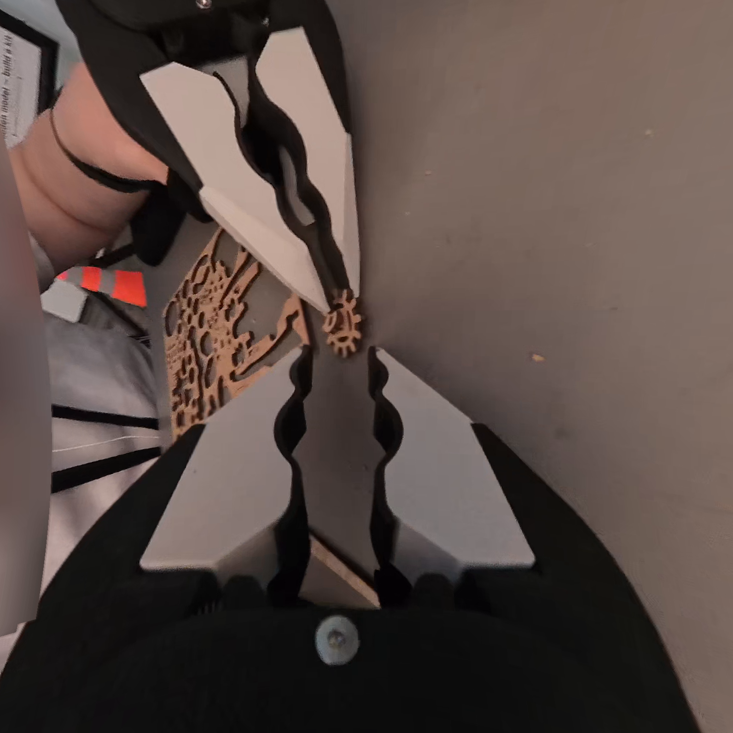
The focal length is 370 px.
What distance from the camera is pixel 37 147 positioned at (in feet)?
0.94

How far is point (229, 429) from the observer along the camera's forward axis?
90 millimetres

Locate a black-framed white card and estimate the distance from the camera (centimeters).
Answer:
(15, 83), 64.1 centimeters

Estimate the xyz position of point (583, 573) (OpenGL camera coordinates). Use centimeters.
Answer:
(3.6, -3.5, -6.3)

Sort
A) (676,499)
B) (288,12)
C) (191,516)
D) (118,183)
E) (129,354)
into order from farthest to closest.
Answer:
(129,354) > (118,183) > (288,12) > (676,499) > (191,516)

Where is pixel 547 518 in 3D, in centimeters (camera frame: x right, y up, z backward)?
(3.4, -2.9, -7.3)

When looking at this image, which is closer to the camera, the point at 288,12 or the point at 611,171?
the point at 611,171

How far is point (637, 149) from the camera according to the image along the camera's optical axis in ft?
0.34

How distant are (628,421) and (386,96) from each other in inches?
6.23

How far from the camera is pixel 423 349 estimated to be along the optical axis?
0.14 meters

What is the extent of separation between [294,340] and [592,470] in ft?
0.47

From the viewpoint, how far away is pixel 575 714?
0.04 m

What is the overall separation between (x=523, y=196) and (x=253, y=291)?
0.16 metres

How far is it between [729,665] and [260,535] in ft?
0.34

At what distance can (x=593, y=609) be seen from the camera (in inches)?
2.29

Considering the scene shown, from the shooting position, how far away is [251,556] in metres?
0.06

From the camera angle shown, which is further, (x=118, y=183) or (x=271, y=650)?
(x=118, y=183)

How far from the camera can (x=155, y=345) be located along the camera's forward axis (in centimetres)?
34.4
